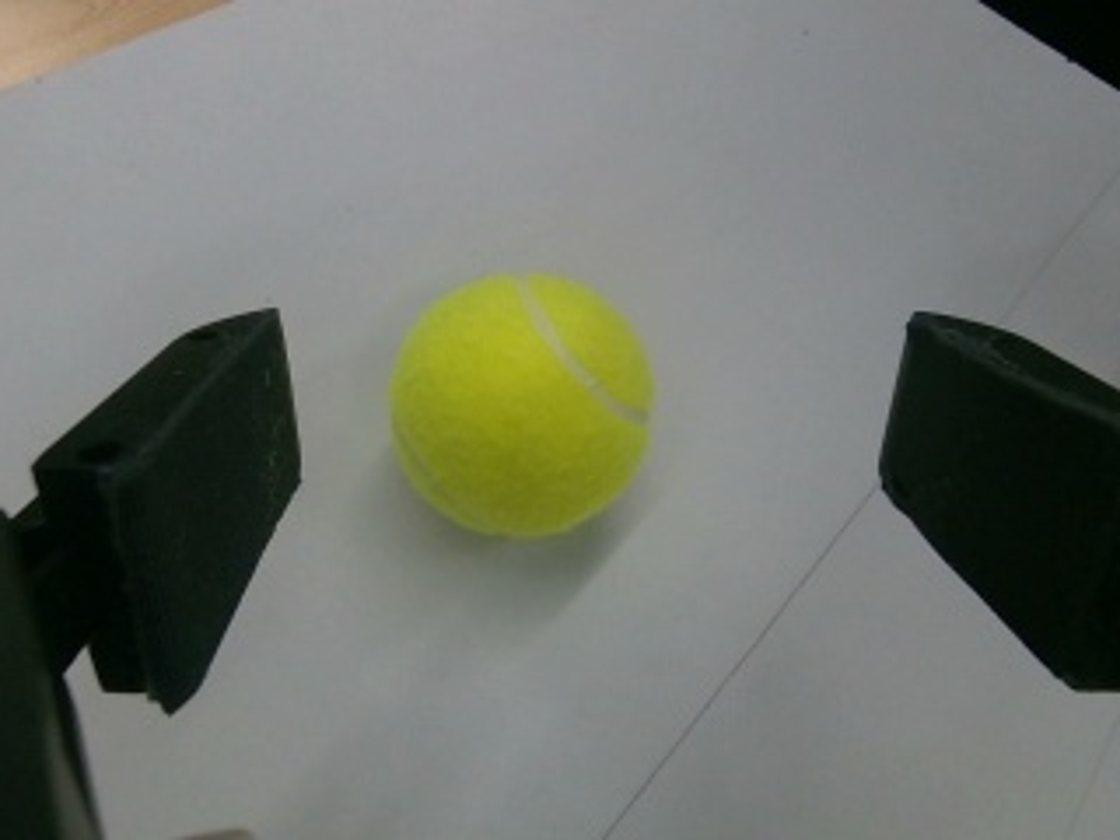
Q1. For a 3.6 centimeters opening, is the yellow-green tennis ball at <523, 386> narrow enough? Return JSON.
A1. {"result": false}

